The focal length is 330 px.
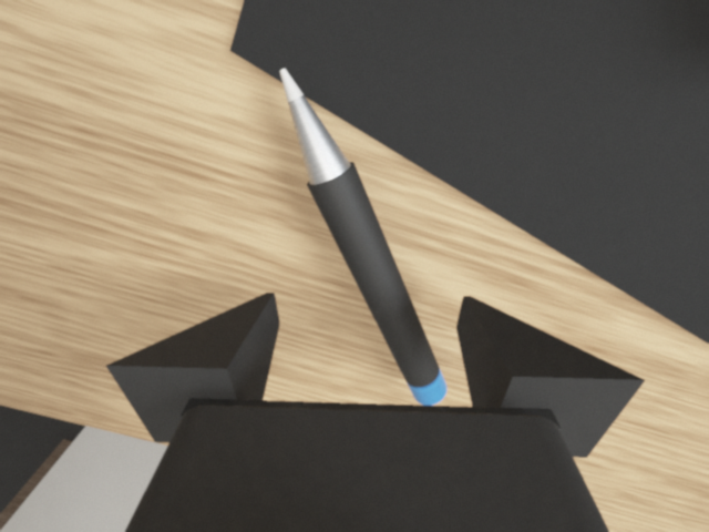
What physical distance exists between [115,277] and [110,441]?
35.5 centimetres

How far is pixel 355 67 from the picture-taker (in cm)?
9.7

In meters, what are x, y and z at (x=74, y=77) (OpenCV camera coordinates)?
(-0.091, -0.061, 0.107)

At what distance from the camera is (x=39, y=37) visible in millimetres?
102

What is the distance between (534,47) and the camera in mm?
91

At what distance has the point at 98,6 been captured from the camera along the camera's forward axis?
0.096 metres

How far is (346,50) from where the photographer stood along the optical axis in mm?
95

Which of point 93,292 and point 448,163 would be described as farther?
point 93,292

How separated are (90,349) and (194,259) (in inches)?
3.88

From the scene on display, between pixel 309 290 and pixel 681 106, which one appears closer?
pixel 681 106

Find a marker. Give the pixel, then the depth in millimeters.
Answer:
(365, 248), 111 millimeters

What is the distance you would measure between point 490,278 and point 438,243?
2.8 centimetres

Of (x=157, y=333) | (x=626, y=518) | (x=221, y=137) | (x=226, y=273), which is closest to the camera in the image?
(x=221, y=137)

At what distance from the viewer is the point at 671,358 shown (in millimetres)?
149

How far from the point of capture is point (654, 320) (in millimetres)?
139

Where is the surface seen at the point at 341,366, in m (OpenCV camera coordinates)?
(-0.007, 0.052, 0.171)

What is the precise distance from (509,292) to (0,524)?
2.917m

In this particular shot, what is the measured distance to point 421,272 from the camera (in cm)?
13.6
